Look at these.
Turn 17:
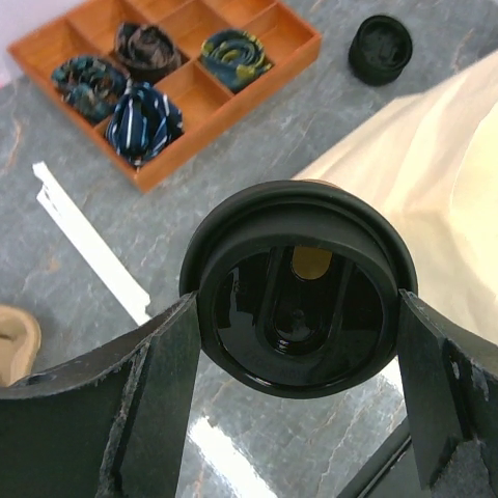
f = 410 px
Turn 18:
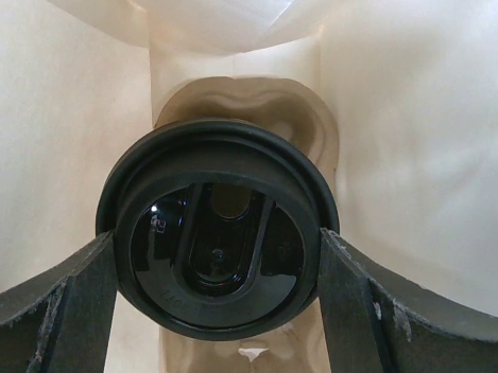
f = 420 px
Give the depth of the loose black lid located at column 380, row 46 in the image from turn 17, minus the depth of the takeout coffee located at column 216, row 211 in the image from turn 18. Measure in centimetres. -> 46.8cm
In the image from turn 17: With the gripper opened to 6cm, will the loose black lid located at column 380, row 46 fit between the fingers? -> nope
